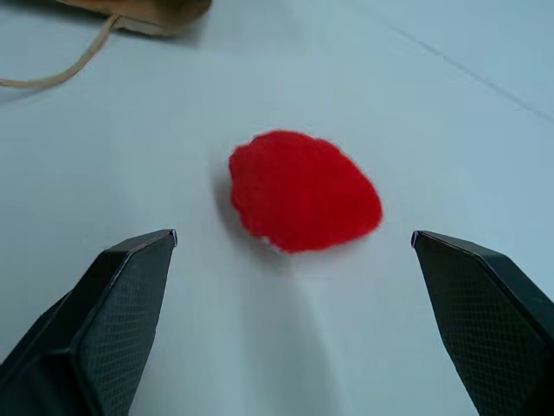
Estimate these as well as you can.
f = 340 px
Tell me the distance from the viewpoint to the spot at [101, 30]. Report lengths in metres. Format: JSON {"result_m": 0.202}
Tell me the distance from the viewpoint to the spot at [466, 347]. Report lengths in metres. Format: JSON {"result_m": 0.074}
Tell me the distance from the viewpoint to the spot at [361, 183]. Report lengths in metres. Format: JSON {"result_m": 0.159}
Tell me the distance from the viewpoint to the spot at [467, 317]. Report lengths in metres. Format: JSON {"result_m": 0.074}
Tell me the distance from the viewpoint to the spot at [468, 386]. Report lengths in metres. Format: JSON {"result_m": 0.074}
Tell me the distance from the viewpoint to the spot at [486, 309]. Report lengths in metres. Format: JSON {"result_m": 0.067}
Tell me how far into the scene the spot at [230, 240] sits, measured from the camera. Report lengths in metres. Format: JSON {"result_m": 0.162}
